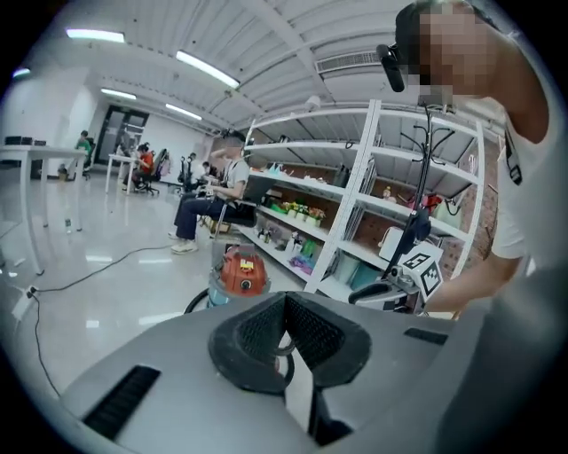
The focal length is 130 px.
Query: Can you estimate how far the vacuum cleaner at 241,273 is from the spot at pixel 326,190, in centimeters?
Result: Approximately 102 cm.
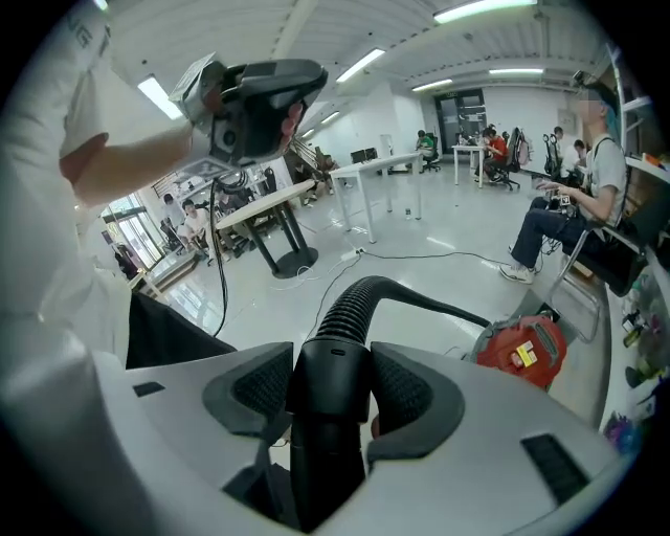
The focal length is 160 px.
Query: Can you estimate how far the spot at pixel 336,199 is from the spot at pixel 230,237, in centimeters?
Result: Approximately 251 cm.
